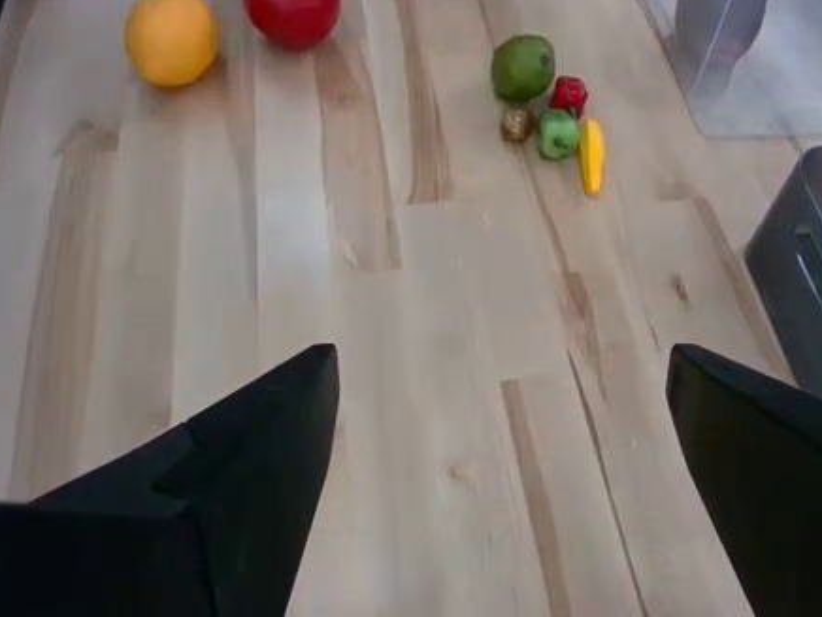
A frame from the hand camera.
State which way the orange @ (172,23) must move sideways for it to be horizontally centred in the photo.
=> Right
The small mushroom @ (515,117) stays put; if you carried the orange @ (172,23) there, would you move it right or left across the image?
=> Right
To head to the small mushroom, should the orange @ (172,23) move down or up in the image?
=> Down
